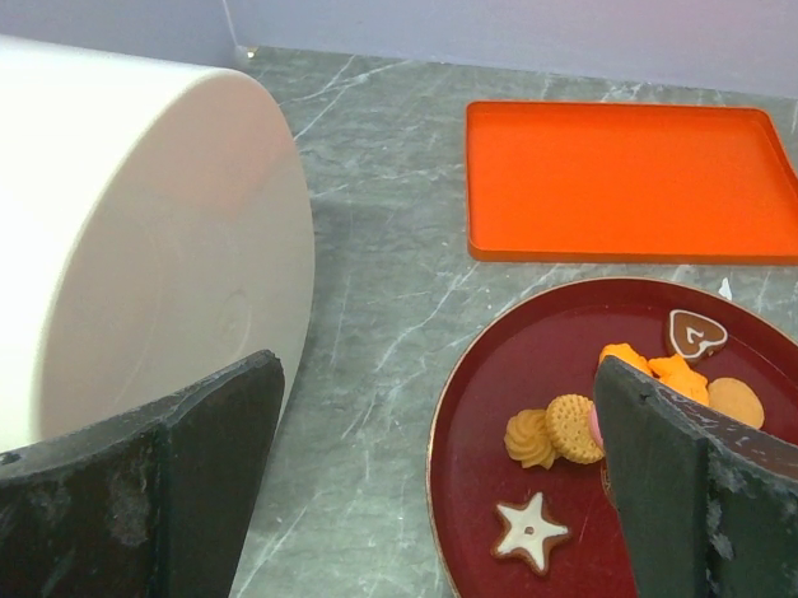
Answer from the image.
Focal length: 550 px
* **camera-to-white cylinder distance (meters):** 0.181
* **range to the dark red plate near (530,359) from gripper tips (meters):** 0.273
* **the white cylinder L-R distance from jaws (meters):** left: 0.108
